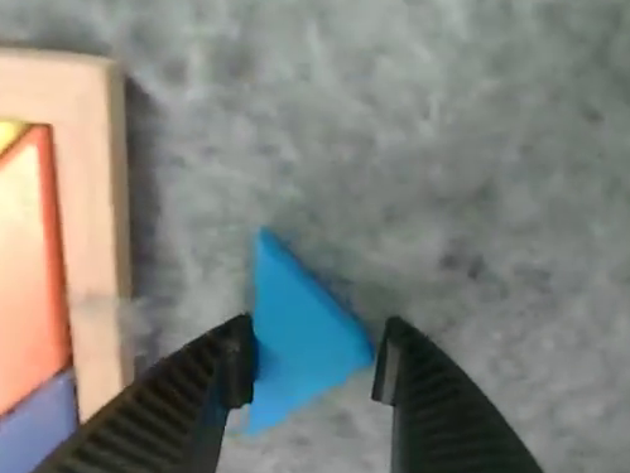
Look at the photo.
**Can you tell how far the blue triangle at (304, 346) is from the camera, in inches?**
4.4

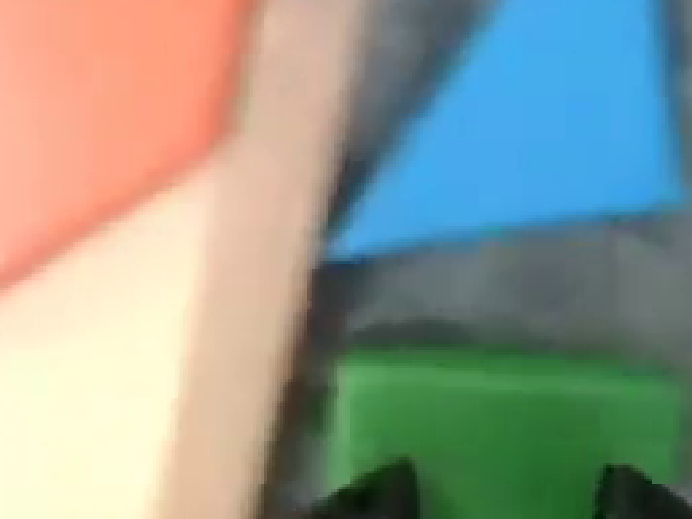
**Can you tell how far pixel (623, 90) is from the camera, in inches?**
4.2

